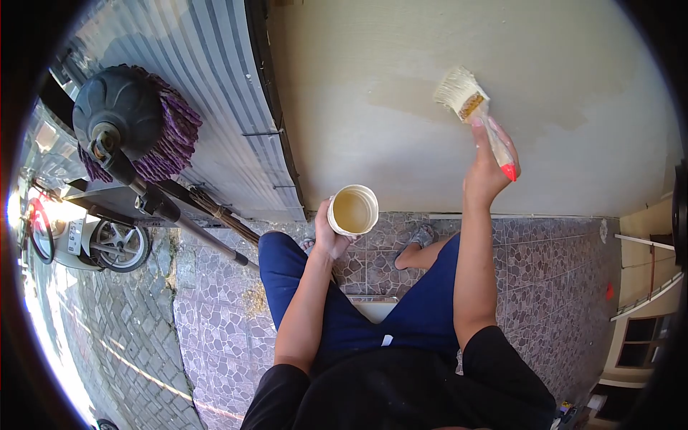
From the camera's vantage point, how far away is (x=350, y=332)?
0.444m

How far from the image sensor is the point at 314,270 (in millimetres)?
444

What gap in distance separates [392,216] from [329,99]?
0.807m

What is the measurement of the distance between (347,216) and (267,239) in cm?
20.5

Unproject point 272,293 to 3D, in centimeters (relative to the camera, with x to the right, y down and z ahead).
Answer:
(-18.5, 18.0, 46.2)

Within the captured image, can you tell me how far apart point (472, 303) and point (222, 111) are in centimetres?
49.5

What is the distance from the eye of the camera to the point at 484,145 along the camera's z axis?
26.6 centimetres

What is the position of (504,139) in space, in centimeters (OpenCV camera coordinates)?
(21.6, -10.9, 24.6)

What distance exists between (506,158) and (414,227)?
2.708 feet

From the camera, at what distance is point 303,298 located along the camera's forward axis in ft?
1.375

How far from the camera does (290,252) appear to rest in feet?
1.575

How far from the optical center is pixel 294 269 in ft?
1.502

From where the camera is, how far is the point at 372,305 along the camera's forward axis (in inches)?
21.43

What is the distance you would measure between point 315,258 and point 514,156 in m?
0.412

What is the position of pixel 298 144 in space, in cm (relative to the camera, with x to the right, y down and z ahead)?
(-12.2, -16.0, 46.7)

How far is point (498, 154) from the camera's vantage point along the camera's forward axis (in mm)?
263

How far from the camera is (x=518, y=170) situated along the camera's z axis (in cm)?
25.4

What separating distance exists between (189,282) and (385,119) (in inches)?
47.43
